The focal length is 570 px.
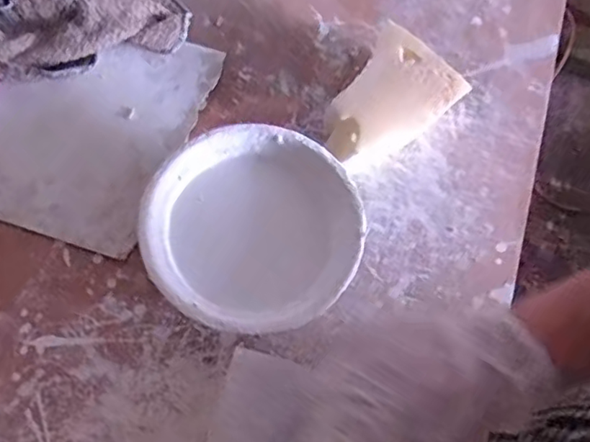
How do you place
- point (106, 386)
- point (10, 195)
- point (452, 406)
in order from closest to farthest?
point (452, 406), point (106, 386), point (10, 195)

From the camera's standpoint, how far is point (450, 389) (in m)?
0.309

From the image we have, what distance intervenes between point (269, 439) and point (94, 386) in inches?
7.55

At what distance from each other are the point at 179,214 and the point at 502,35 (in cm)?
38.7

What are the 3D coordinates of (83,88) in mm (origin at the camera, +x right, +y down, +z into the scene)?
(-199, -125, 530)

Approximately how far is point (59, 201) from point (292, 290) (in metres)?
0.225

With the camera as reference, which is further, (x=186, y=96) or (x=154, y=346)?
(x=186, y=96)

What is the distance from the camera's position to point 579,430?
47.4cm

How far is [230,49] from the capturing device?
1.903ft

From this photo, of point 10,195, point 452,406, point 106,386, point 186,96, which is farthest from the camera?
point 186,96

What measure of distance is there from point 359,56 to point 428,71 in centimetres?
8.4

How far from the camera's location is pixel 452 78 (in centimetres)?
53.7

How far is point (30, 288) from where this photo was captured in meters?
0.473

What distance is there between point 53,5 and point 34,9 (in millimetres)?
20

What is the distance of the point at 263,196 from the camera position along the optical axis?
1.596 ft

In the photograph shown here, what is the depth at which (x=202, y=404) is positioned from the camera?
1.495 ft

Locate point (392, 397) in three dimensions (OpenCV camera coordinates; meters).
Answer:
(0.050, 0.091, 0.300)

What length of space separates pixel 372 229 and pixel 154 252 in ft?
0.640

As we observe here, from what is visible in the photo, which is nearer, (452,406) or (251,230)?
(452,406)

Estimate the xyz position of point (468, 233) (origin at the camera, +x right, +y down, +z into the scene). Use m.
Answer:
(0.157, 0.012, 0.533)

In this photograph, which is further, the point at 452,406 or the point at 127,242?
the point at 127,242

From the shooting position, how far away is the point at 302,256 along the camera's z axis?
46.6cm

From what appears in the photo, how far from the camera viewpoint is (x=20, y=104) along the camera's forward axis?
514 millimetres
